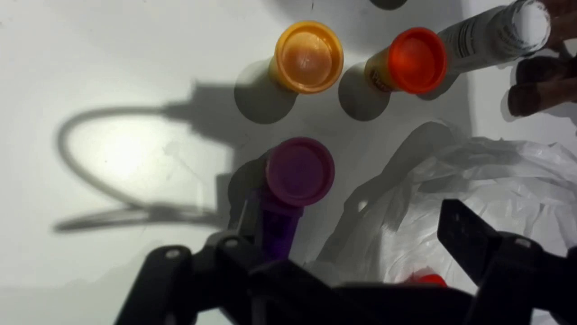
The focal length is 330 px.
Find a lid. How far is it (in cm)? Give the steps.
Pixel: (299, 164)
Opposite edges: (292, 138), (308, 205)
Apparent span = √((308 − 292)² + (205 − 138)²) = 69 px
Real span ≈ 4.9 cm
Depth = focal length × real span ÷ apparent span = 330 × 4.9 ÷ 69 = 23.4 cm
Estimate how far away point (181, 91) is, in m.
0.26
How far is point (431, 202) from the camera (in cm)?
32.4
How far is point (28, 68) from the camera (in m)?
0.23
